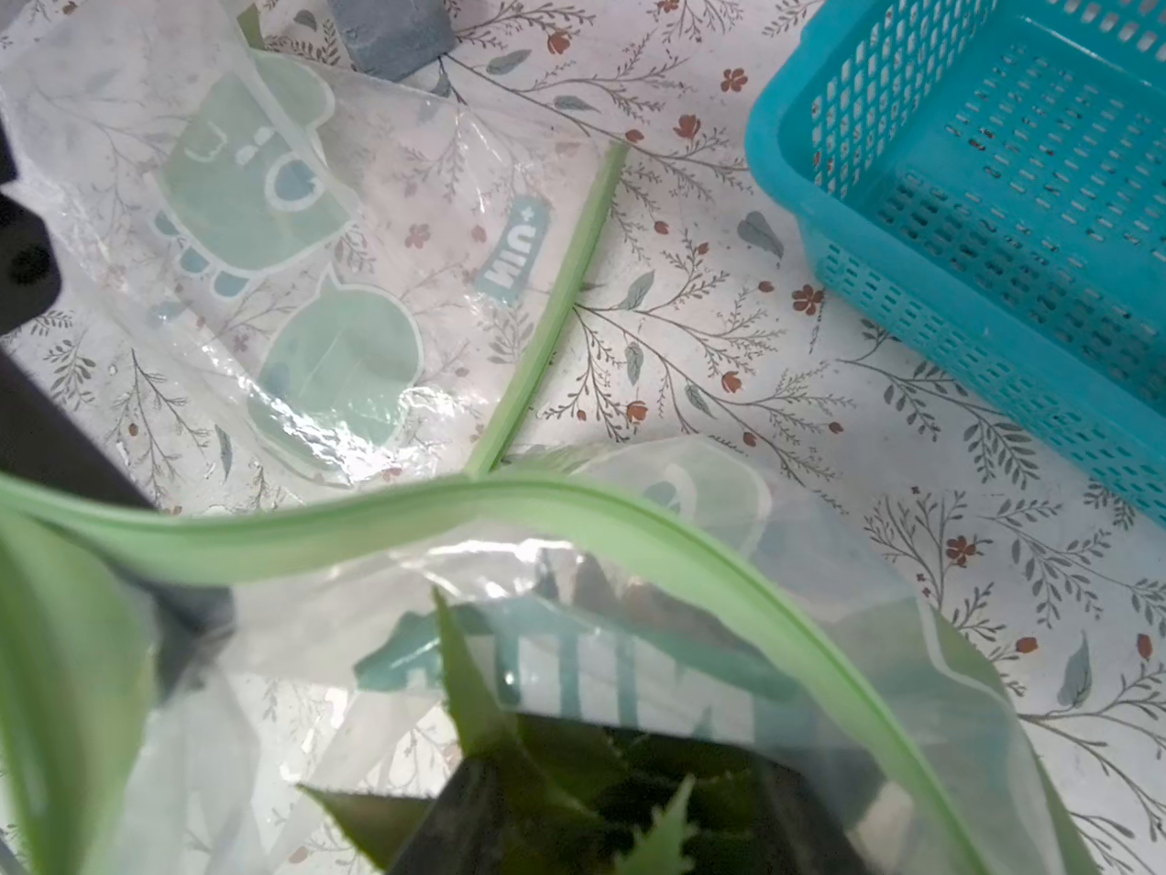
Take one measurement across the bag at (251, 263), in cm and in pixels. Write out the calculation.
Actual span ≈ 22.4 cm
Opposite edges: (194, 395), (336, 70)
Apparent span = √((336 − 194)² + (395 − 70)²) = 355 px
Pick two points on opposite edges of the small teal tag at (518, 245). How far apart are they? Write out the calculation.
Actual span ≈ 6.5 cm
Opposite edges: (494, 298), (540, 199)
Apparent span = √((540 − 494)² + (298 − 199)²) = 109 px
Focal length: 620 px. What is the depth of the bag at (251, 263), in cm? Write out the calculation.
Depth = focal length × actual span / apparent span = 620 × 22.4 / 355 = 39.1 cm
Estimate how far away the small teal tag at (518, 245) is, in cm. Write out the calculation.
Depth = focal length × actual span / apparent span = 620 × 6.5 / 109 = 37.0 cm
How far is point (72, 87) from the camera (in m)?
0.441
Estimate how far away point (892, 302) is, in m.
0.286
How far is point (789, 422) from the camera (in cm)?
32.8
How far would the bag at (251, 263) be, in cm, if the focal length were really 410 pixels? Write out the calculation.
Depth = focal length × actual span / apparent span = 410 × 22.4 / 355 = 25.9 cm
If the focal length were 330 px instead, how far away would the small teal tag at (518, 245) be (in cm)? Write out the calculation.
Depth = focal length × actual span / apparent span = 330 × 6.5 / 109 = 19.7 cm
